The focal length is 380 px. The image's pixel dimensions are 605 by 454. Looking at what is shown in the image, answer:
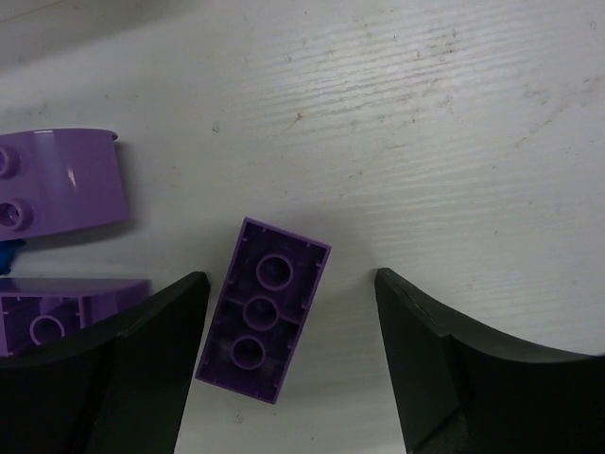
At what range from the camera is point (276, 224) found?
0.493 ft

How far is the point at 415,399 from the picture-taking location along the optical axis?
98mm

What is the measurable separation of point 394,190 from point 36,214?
12.2 centimetres

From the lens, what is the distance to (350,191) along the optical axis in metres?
0.147

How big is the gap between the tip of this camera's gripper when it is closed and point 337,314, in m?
0.025

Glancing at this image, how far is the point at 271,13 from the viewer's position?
0.138m

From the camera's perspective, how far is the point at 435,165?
0.145m

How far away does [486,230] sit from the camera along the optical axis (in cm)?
14.8

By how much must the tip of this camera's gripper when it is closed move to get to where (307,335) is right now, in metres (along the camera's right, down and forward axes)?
(0.007, 0.025, 0.008)

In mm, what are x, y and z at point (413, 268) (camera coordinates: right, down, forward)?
(44, 16, 152)

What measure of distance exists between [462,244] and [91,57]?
163 millimetres

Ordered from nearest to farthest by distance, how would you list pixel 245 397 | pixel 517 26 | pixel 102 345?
1. pixel 102 345
2. pixel 517 26
3. pixel 245 397

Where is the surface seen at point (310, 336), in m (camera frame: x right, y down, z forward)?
(0.003, 0.045, 0.157)

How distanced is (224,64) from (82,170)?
6.4 cm

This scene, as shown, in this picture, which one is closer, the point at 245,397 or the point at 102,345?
the point at 102,345

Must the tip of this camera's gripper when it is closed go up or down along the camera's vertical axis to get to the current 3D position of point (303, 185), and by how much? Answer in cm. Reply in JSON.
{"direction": "up", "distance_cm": 3.7}

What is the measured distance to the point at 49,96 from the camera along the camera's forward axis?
14.5cm

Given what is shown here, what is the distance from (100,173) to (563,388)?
0.131 meters

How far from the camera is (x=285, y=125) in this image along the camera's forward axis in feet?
0.473

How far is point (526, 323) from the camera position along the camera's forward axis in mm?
154

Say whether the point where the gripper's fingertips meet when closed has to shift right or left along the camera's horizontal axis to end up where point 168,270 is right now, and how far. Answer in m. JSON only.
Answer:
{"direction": "left", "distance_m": 0.051}

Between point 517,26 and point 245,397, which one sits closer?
point 517,26

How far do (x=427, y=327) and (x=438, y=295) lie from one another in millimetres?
71

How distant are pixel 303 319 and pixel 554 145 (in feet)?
0.383

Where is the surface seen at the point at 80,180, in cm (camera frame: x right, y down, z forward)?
(-7.0, -1.6, 11.7)

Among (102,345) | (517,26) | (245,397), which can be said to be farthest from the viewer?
(245,397)
